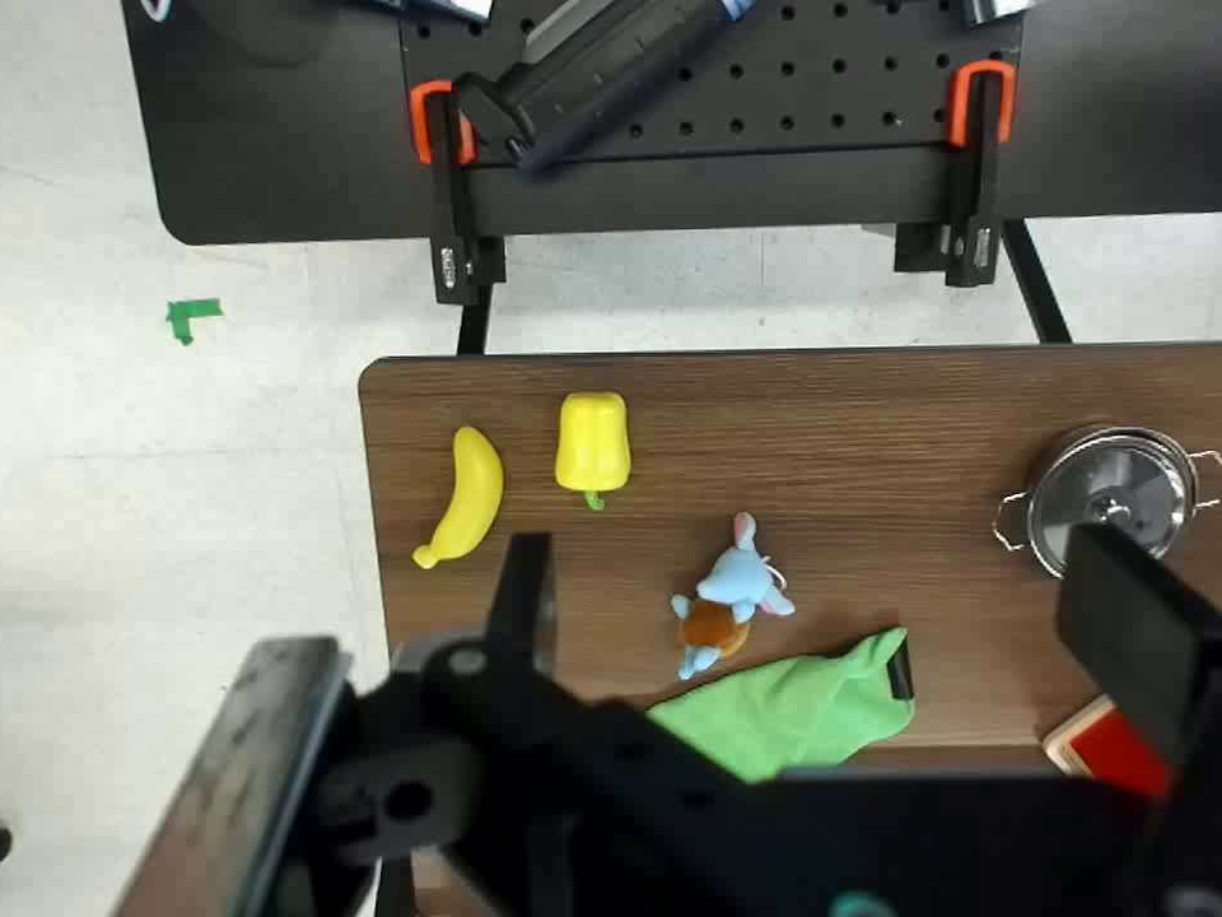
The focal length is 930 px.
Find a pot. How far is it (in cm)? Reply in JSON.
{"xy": [1115, 475], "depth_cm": 59.6}
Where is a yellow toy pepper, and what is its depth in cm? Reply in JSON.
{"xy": [595, 447], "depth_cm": 55.6}
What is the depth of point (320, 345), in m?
1.324
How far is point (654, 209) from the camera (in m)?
0.519
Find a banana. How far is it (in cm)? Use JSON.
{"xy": [476, 498], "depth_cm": 58.8}
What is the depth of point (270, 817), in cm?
8.7
